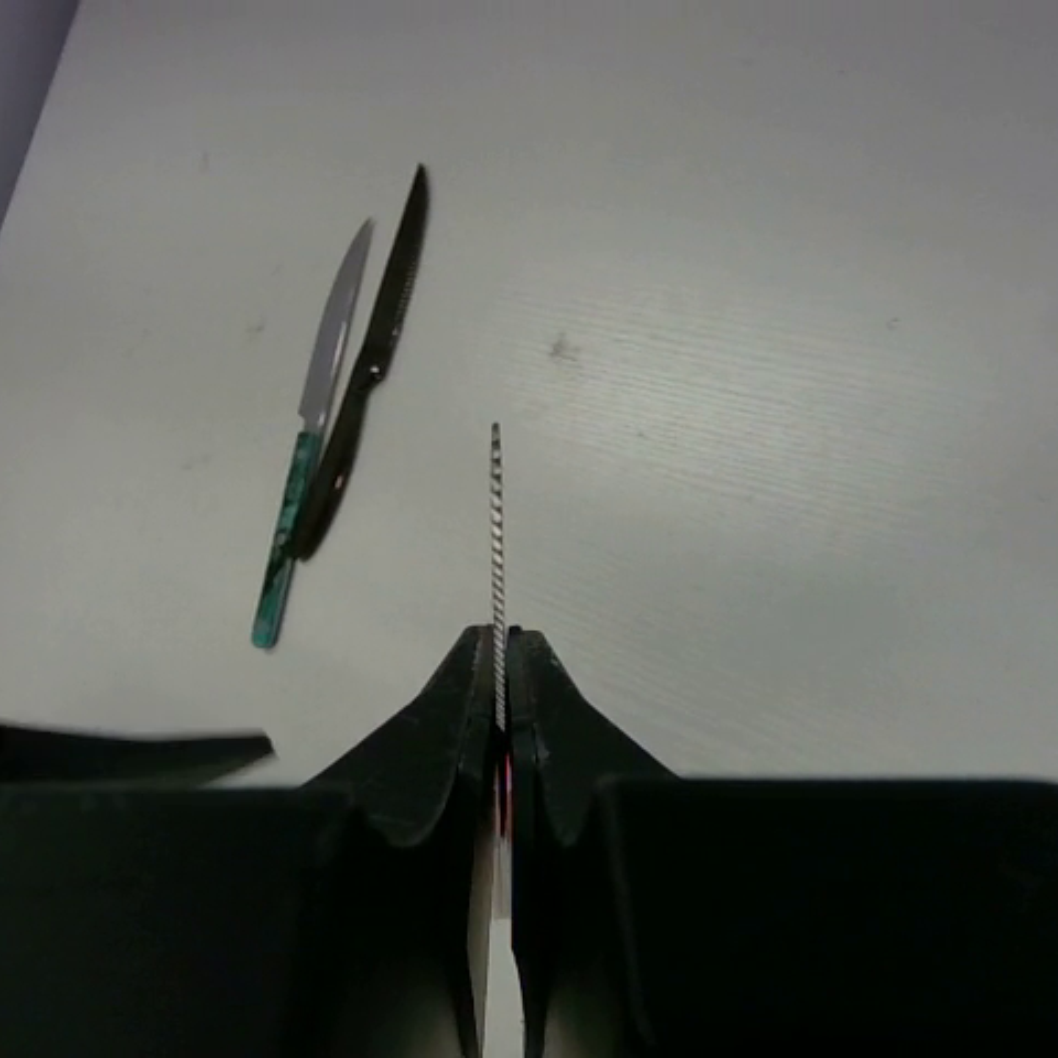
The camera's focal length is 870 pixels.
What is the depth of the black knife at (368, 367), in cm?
45.1
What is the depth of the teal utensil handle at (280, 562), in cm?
45.1
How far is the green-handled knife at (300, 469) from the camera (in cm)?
46.3
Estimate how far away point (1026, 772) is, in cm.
29.3
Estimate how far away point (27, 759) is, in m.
0.205
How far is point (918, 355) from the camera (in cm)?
33.1
